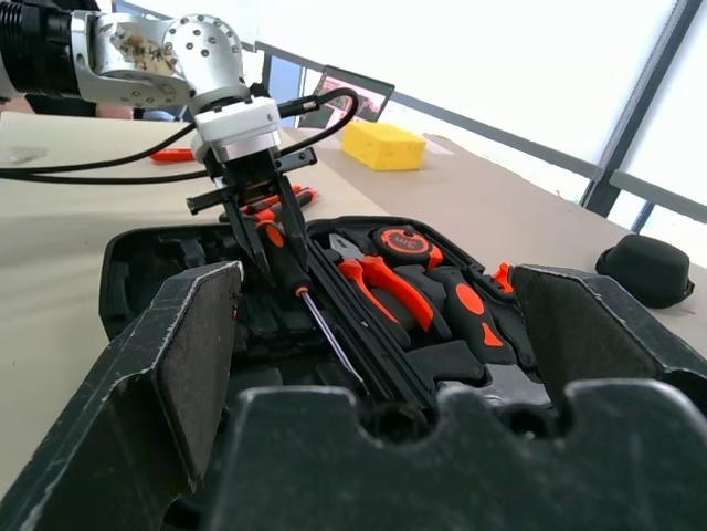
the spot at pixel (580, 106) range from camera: 84.8 cm
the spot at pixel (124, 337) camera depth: 6.3 cm
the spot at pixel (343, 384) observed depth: 24.5 cm
